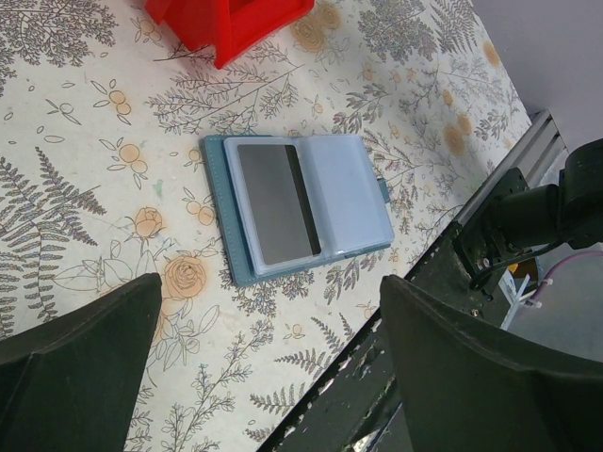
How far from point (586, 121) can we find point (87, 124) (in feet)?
2.368

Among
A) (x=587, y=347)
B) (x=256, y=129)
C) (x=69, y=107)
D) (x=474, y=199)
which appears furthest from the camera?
(x=587, y=347)

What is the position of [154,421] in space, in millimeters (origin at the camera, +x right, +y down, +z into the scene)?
(-81, 107, 214)

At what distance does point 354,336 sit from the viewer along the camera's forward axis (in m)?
0.325

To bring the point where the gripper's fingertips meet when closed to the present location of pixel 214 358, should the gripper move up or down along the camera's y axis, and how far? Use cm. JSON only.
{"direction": "down", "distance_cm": 6.1}

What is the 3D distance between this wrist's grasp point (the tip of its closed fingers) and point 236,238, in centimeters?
12.3

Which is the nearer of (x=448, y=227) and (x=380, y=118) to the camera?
(x=380, y=118)

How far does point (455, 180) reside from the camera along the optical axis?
0.461 meters

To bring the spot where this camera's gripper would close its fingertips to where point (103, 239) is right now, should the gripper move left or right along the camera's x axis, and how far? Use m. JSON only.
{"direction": "left", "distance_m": 0.100}

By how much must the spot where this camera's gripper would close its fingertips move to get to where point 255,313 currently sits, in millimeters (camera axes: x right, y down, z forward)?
(-20, 38, 120)

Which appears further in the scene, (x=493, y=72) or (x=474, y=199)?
(x=493, y=72)

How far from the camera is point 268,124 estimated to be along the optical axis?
31.4 centimetres

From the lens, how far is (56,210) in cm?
20.8

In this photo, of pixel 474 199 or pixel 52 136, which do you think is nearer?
pixel 52 136

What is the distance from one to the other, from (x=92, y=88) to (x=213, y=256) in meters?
0.125

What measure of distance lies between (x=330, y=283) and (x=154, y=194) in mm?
147

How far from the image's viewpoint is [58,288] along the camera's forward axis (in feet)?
0.659

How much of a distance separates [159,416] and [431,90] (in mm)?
433

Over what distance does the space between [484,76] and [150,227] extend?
520 millimetres

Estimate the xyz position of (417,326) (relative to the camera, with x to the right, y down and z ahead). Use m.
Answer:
(0.031, 0.027, 0.112)

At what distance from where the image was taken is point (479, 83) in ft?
1.823

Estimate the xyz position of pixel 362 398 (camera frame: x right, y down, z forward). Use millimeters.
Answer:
(45, 131, 307)

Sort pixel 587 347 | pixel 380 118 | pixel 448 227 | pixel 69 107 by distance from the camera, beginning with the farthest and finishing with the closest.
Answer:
pixel 587 347, pixel 448 227, pixel 380 118, pixel 69 107

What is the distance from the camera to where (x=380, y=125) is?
40.1 cm

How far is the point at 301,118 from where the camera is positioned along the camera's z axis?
337 millimetres

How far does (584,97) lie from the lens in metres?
0.643

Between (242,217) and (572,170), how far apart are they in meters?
0.334
